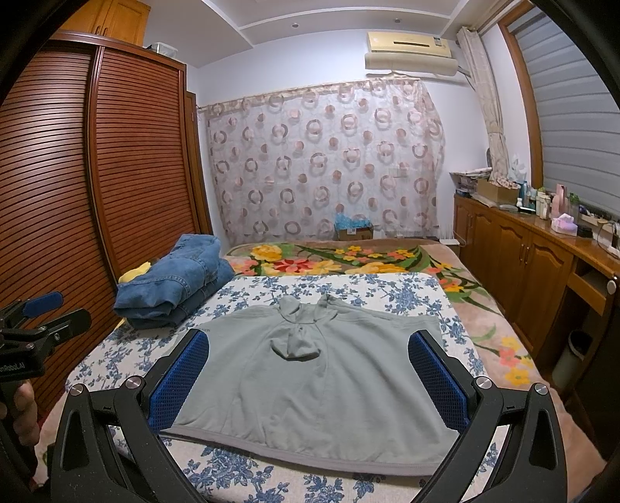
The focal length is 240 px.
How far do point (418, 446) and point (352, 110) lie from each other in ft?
7.34

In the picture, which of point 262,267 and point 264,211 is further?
point 264,211

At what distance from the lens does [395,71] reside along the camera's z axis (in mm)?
1501

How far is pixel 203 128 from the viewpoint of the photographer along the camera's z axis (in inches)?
79.58

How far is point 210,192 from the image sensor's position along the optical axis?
2.21m

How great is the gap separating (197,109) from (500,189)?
2.80 m

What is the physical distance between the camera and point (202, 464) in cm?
13.7

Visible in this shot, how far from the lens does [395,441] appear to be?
14.6 centimetres

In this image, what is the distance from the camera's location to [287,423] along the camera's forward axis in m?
0.18

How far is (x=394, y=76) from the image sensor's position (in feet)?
5.02

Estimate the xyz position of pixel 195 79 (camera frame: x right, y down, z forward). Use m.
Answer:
(-1.198, -2.062, 1.842)

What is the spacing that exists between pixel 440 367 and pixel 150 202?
1.25 meters

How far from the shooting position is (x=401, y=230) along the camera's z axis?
203.3 centimetres

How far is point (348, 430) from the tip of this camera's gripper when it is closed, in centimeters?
10.9

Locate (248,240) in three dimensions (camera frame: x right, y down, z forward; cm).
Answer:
(-57.0, -27.4, 238.1)

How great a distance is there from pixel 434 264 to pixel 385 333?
988 mm

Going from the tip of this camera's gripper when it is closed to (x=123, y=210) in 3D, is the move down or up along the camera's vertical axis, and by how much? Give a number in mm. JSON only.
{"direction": "up", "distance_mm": 284}

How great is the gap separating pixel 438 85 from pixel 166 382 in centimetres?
251.0

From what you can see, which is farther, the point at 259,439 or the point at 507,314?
the point at 507,314

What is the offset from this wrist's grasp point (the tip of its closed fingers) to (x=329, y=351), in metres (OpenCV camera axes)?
(0.025, 0.058, 0.135)

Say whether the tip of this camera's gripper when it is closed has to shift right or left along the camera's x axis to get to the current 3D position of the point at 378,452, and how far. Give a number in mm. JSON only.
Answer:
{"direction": "right", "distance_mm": 53}

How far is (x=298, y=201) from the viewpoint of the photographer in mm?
2136

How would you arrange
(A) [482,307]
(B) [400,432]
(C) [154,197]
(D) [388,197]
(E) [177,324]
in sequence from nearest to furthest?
(B) [400,432] → (E) [177,324] → (A) [482,307] → (C) [154,197] → (D) [388,197]

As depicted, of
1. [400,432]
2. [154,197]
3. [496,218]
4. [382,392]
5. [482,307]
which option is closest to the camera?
[400,432]

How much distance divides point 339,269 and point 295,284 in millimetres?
705

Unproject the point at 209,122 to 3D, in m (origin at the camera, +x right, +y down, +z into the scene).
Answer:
(-0.972, -1.480, 2.000)
